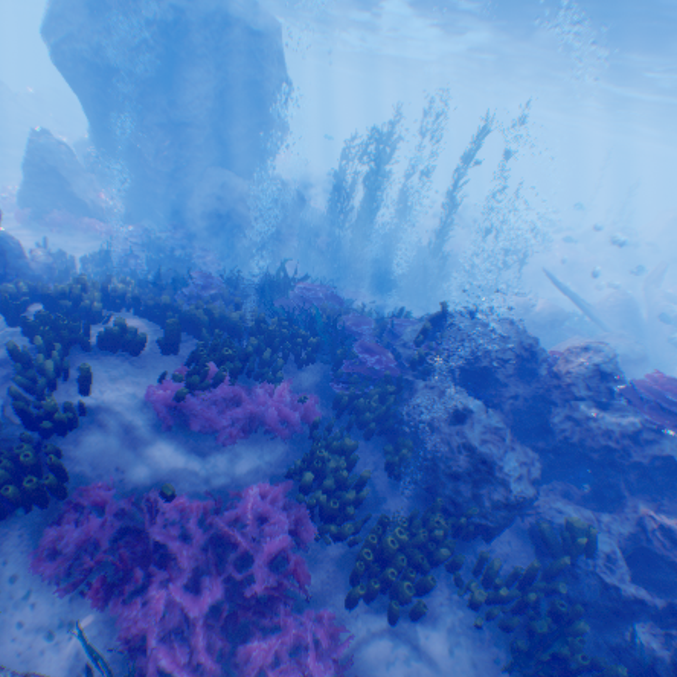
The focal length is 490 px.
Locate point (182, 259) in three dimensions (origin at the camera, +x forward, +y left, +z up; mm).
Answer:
(18682, 6136, 3047)

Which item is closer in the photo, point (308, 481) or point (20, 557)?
point (20, 557)

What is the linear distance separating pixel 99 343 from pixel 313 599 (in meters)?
5.48

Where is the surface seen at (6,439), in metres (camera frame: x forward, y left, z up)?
(6.10, 4.36, -1.33)

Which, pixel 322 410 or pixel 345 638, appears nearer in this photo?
pixel 345 638

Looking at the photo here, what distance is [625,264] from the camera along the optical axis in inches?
1438

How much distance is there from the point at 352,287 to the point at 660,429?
14761mm

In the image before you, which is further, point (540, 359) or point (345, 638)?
point (540, 359)

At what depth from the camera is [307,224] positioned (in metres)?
27.4

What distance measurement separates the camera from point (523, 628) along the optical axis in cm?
674

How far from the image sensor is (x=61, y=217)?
19349mm

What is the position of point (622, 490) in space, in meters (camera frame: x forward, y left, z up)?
(8.52, -4.75, -2.56)

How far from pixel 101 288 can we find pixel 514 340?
29.1 feet

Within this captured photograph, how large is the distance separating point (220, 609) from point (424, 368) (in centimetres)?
554

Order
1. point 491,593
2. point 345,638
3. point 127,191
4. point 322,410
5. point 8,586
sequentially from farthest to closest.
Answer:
point 127,191 → point 322,410 → point 491,593 → point 345,638 → point 8,586

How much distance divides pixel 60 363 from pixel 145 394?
141cm

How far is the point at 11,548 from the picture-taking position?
5.60m

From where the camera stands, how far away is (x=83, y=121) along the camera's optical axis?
43967mm

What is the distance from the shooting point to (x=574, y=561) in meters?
7.35

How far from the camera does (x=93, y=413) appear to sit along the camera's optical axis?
7.05 metres

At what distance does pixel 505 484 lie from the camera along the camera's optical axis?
723 cm

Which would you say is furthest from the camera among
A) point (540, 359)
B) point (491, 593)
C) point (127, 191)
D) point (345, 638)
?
point (127, 191)

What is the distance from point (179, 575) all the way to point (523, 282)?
113ft
